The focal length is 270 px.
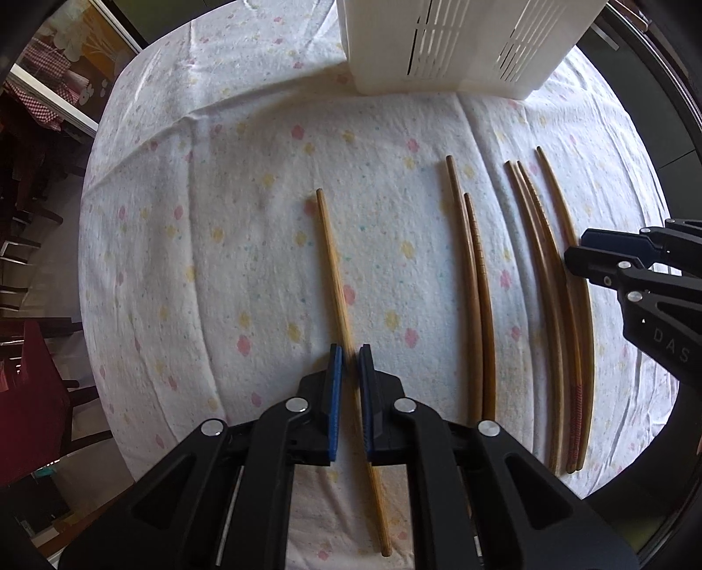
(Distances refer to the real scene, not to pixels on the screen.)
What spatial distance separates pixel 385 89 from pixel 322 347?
15.3 centimetres

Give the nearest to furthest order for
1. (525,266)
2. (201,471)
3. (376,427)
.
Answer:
1. (201,471)
2. (376,427)
3. (525,266)

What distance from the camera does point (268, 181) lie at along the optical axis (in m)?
0.136

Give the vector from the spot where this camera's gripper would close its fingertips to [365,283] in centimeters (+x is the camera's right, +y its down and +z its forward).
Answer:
(0.8, -3.7, 0.0)

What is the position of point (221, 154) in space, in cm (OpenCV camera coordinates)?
(-7.9, -8.2, 13.9)

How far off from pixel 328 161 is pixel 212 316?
0.106m

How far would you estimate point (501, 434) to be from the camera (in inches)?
2.38

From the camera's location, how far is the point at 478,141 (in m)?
0.130

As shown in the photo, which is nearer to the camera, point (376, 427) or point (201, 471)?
point (201, 471)

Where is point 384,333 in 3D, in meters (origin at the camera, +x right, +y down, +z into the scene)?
(0.017, 0.022, 0.129)

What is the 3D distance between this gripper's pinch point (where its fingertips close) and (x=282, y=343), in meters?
0.033

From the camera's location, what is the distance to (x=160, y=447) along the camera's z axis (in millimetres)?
130

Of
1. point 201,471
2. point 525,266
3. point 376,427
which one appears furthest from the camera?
point 525,266

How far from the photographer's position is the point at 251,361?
0.131m

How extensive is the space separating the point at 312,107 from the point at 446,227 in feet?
0.354

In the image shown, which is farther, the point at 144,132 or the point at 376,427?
the point at 144,132

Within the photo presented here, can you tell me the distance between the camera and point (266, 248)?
134 mm

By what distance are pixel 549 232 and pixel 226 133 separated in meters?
0.208

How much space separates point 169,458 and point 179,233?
5.09 inches

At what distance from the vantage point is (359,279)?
131 millimetres

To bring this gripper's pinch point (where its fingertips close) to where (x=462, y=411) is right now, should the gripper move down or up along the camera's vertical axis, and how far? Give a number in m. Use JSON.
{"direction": "down", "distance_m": 0.031}

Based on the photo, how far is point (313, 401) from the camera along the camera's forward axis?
3.34 inches

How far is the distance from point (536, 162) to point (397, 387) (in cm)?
16.2

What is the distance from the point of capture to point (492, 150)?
0.130 meters

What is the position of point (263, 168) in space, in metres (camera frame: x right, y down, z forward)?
(-0.048, -0.067, 0.137)

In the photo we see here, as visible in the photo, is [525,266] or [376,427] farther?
[525,266]

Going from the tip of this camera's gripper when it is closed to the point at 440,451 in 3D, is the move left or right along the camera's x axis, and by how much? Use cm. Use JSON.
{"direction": "right", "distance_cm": 2.4}
